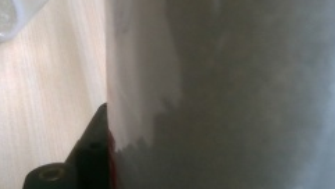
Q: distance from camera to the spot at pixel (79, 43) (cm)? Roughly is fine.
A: 25cm.
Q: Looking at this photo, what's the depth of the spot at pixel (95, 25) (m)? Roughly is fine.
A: 0.28m.
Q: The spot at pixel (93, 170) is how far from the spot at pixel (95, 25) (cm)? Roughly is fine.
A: 22cm.
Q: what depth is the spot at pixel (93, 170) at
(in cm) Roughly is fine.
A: 7cm.
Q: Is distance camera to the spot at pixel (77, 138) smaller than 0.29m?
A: Yep.
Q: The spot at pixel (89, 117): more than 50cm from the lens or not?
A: Nope.
